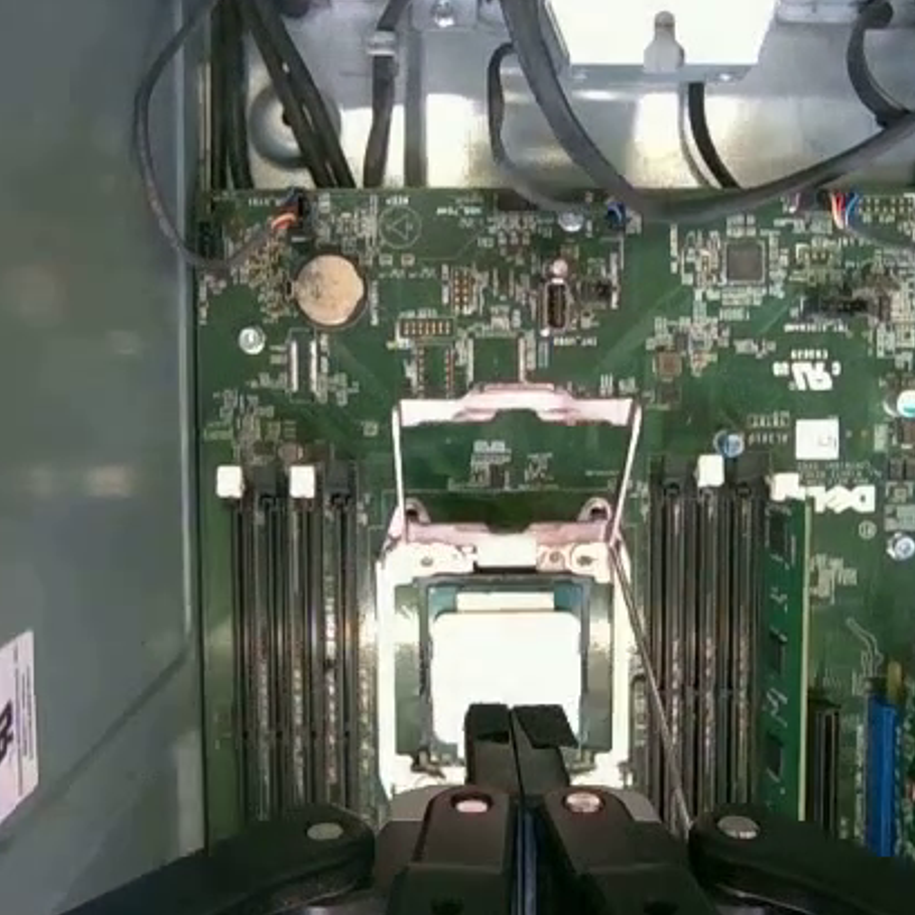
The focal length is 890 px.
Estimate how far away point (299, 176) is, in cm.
28.0
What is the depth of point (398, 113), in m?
0.28
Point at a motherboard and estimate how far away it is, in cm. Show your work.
Location: (875, 481)
Edges: (680, 801), (699, 229)
Size in pixels = √((699 − 680)² + (801 − 229)²) = 572 px
True size ≈ 17.4 cm
Depth = focal length × true size ÷ size in pixels = 890 × 17.4 ÷ 572 = 27.1 cm
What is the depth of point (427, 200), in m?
0.27
